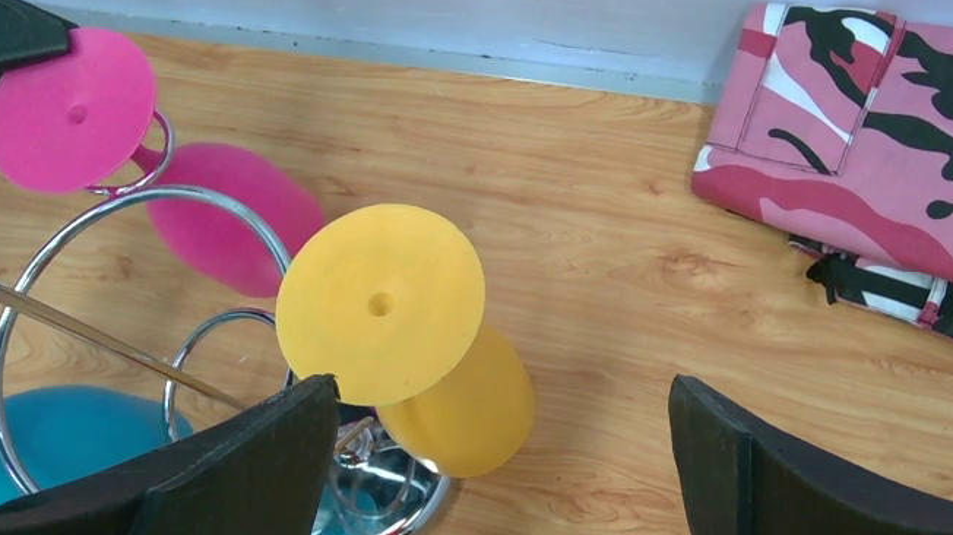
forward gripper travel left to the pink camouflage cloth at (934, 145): 26 centimetres.
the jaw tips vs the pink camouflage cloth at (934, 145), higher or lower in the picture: Lower.
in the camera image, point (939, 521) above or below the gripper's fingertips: Below.
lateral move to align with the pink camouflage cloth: 27 centimetres right.
